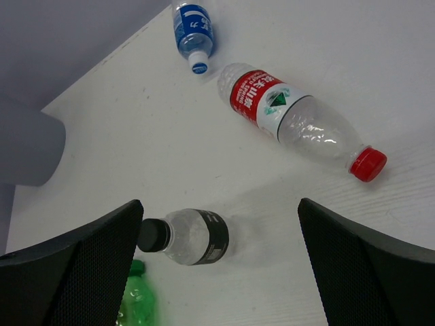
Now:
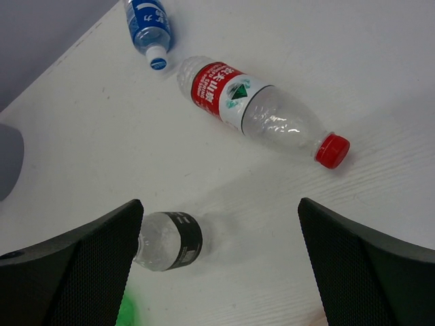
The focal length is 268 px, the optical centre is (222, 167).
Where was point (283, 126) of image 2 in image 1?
[319, 136]
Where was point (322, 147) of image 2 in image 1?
[358, 160]
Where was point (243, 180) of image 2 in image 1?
[273, 186]
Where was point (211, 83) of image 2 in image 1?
[251, 89]
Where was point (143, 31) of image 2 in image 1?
[187, 37]
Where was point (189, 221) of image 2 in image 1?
[217, 221]
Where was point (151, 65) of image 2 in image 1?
[193, 69]
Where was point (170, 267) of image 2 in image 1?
[196, 262]
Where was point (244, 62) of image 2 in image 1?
[283, 71]
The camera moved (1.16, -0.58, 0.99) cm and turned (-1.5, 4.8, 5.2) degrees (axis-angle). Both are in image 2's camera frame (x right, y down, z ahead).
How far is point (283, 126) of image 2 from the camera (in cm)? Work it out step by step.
In image 1: (319, 136)
Lens distortion: small
Without the rotation = (319, 136) rotated by (1.5, -4.8, -5.2) degrees = (291, 122)
Parallax in x = 291 - 283 = 8 px, too small to triangulate
Depth by eye: about 26.7 cm
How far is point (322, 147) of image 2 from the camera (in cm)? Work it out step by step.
In image 1: (358, 160)
Lens distortion: small
Without the rotation = (358, 160) rotated by (1.5, -4.8, -5.2) degrees = (330, 143)
Parallax in x = 330 - 322 = 8 px, too small to triangulate
Depth by eye: about 25.1 cm
